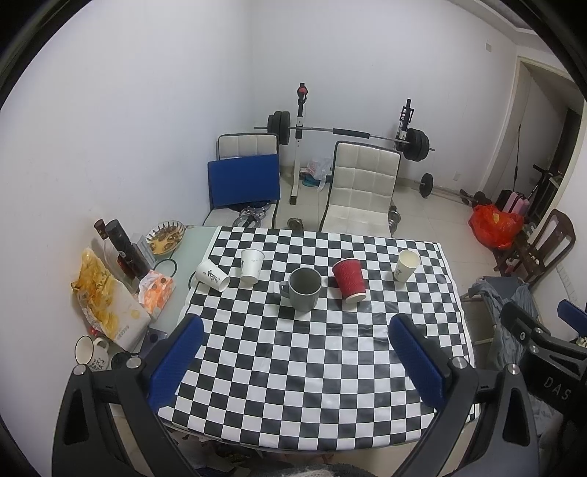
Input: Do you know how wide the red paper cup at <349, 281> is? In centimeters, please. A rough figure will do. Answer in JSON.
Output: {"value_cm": 7}
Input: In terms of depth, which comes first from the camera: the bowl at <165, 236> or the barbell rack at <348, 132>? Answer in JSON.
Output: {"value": "bowl"}
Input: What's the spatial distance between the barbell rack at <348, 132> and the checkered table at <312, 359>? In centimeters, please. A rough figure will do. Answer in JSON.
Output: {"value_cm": 187}
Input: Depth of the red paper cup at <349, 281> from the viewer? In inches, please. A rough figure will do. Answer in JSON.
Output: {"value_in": 23}
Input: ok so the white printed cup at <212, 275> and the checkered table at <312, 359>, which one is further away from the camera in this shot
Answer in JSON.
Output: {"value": "white printed cup"}
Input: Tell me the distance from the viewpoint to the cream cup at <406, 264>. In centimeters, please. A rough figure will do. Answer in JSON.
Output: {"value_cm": 60}
